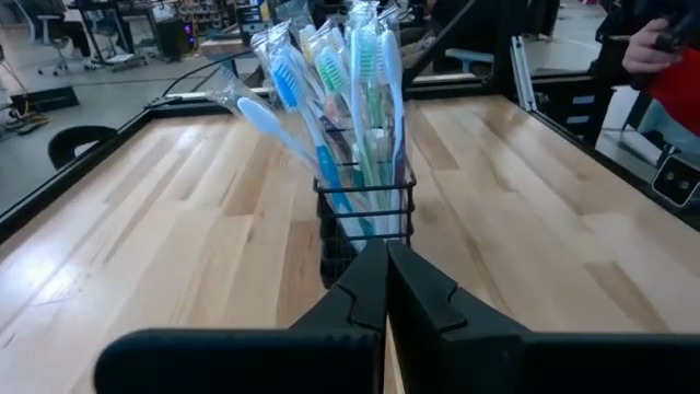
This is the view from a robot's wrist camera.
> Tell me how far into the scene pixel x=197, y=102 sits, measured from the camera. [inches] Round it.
28 inches
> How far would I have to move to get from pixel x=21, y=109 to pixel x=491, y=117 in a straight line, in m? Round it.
4.46 metres
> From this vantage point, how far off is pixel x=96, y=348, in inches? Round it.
10 inches
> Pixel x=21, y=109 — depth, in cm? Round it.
337 centimetres
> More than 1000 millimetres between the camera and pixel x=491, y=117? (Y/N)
N
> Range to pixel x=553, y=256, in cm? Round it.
31 centimetres
